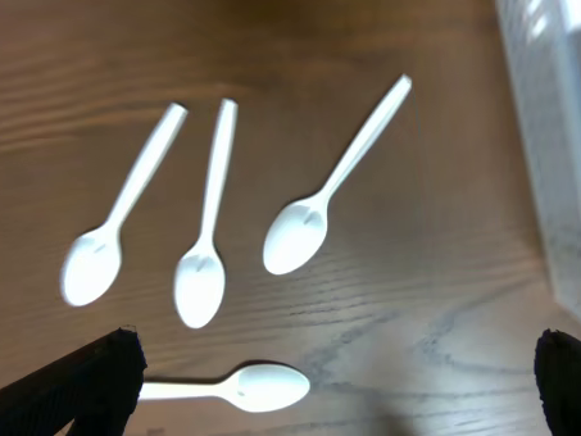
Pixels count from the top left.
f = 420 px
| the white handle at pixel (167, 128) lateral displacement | 0.120 metres left |
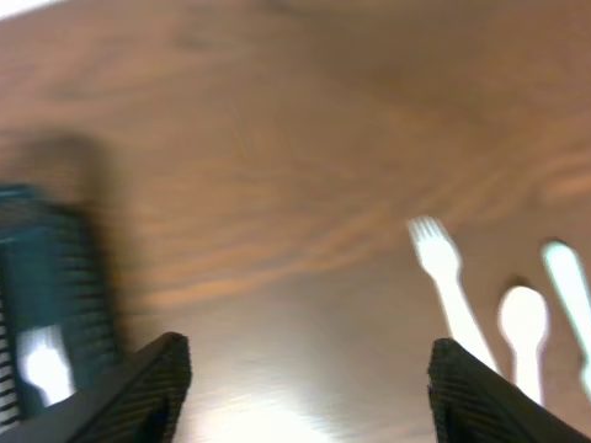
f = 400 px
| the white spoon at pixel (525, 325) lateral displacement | 0.191 metres right |
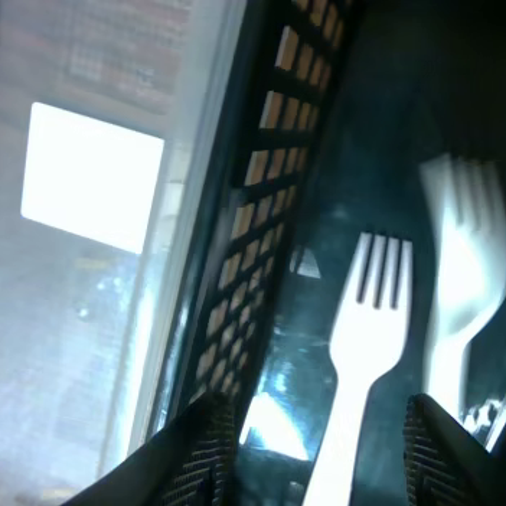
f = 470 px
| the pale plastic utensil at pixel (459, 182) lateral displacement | 0.048 metres right |
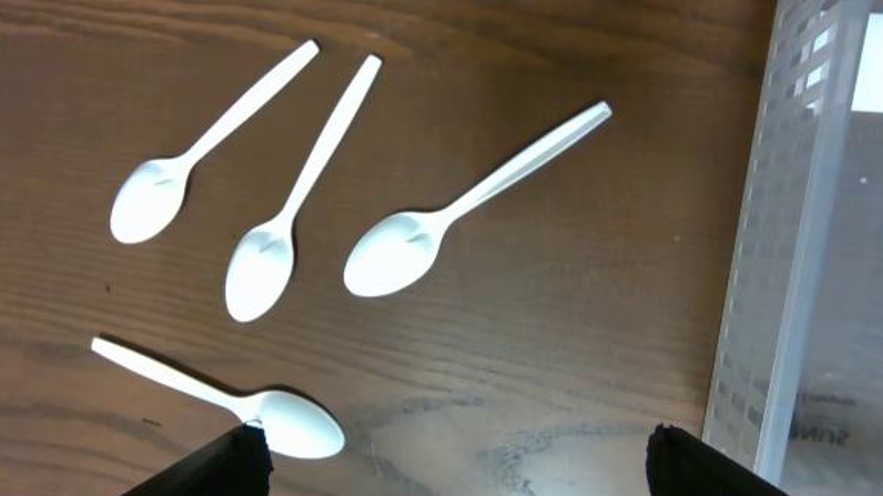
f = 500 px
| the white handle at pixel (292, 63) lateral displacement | 0.089 metres left |
